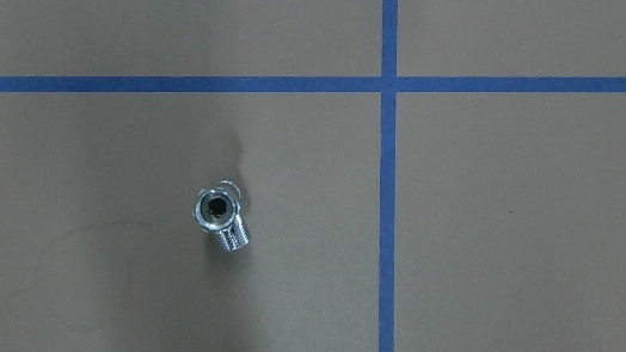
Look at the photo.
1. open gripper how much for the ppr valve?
approx. 2.4 cm
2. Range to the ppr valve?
approx. 32.1 cm
